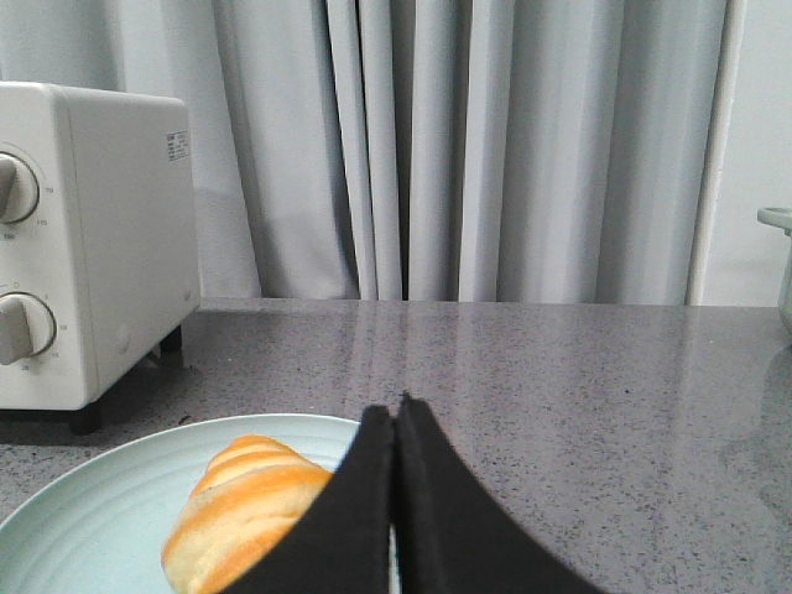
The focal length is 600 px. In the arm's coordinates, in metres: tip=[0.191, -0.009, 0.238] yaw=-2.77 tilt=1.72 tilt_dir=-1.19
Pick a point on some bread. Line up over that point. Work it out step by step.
Bread: at (256, 488)
Going straight down, the gripper lands: below the picture
Offset right in the picture ≈ -0.059 m
Offset up in the picture ≈ 0.111 m
Picture right, in the arm's axes = (cos(yaw), sin(yaw)) = (cos(-2.77), sin(-2.77)) = (-0.932, -0.363)
Picture up, in the arm's axes = (-sin(yaw), cos(yaw)) = (0.363, -0.932)
Move = offset right × picture right + offset up × picture up = -0.059 × (-0.932, -0.363) + 0.111 × (0.363, -0.932) = (0.095, -0.082) m
Goal = tip + move = (0.191, -0.009) + (0.095, -0.082) = (0.286, -0.091) m
Length of the move = √(0.095² + (-0.082)²) = 0.125 m
Lined up before moving (within 0.02 m)? 0.125 ≥ 0.02, so no
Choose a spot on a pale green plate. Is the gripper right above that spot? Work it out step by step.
Pale green plate: at (89, 535)
Going straight down, the gripper lands: below the picture
Offset right in the picture ≈ -0.139 m
Offset up in the picture ≈ 0.133 m
Picture right, in the arm's axes = (cos(yaw), sin(yaw)) = (cos(-2.77), sin(-2.77)) = (-0.932, -0.363)
Picture up, in the arm's axes = (-sin(yaw), cos(yaw)) = (0.363, -0.932)
Move = offset right × picture right + offset up × picture up = -0.139 × (-0.932, -0.363) + 0.133 × (0.363, -0.932) = (0.178, -0.073) m
Goal = tip + move = (0.191, -0.009) + (0.178, -0.073) = (0.369, -0.082) m
Length of the move = √(0.178² + (-0.073)²) = 0.192 m
Lined up (within 0.02 m)? 0.192 ≥ 0.02, so no
